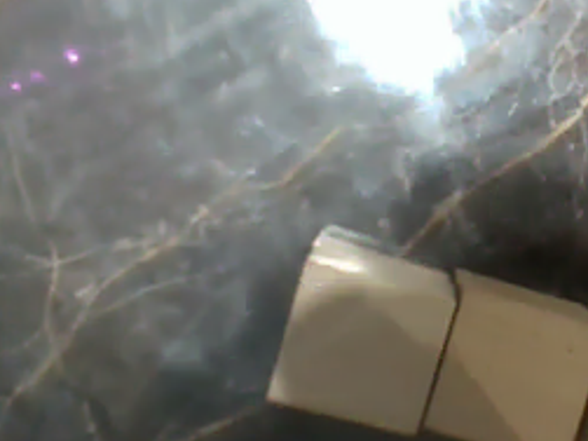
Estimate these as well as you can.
Q: How far back from the lens is pixel [15, 285]?
A: ~237 millimetres
Q: Let me know the depth of pixel [108, 338].
A: ~236 millimetres
Q: How far is pixel [340, 435] to pixel [249, 418]?
A: ~20 millimetres
Q: distance camera pixel [249, 418]
A: ~236 millimetres
Q: What's the depth to pixel [483, 92]?
A: ~227 millimetres
